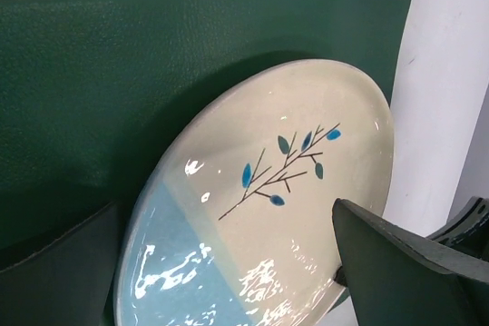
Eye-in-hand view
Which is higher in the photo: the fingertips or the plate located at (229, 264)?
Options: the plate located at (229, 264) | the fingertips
the fingertips
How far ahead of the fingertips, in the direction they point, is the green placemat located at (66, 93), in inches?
0.8 in
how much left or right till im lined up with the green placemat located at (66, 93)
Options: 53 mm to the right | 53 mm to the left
53 mm to the left
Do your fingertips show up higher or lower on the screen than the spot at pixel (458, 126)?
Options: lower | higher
lower
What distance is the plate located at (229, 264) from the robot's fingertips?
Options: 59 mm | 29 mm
59 mm
